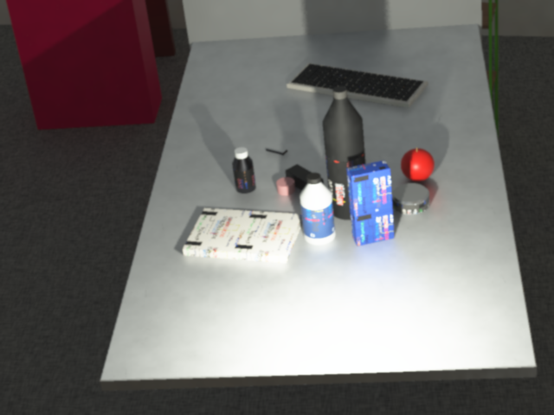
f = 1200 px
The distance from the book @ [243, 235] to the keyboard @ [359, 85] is 0.72m.
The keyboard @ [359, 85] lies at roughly 3.19m from the camera.
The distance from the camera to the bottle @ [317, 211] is 2.59m.
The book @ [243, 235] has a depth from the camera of 2.66m.
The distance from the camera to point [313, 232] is 2.62m.
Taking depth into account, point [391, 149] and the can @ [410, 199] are 0.28m apart.
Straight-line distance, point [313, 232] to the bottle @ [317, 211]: 0.06m.
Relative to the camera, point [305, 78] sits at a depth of 3.25m.
